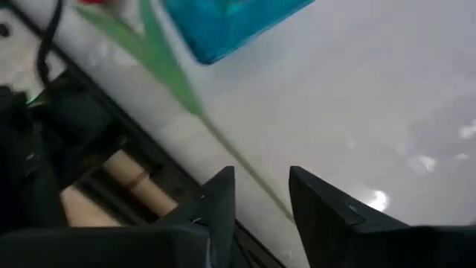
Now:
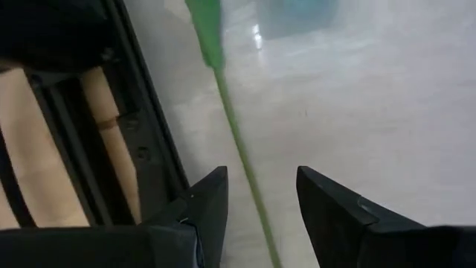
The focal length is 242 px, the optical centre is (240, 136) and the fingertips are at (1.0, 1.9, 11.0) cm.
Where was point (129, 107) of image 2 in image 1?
[154, 167]
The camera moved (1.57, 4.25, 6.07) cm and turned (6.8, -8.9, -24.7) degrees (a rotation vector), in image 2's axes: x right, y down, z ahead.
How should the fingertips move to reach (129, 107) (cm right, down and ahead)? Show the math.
In image 1: (154, 167)
Lens distortion: small
Corrected for the turn = (154, 167) rotated by (-6.8, 8.9, 24.7) degrees = (182, 164)
Shift in y = 164 - 107 = 57 px
Pixels from centre = 164 - 136 = 28 px
Depth = (focal length * move down - pixels from centre * move ahead) / shift = (242 * 4.25 - 28 * 6.07) / 57 = (1028.5 - 169.96) / 57 = 858.54 / 57 = 15.1 cm
Right of the camera = (x - centre x) * depth / focal length = (129 - 240) * 15.1 / 242 = -6.9 cm
Down from the camera = (y - centre y) * depth / focal length = (107 - 136) * 15.1 / 242 = -1.8 cm
From the fingertips = (right, down, depth) - fingertips = (-6.9, -1.8, 15.1) - (1.0, 1.9, 11.0) = (-7.9, -3.7, 4.1) cm
If I closed now, would that point be between the fingertips? no
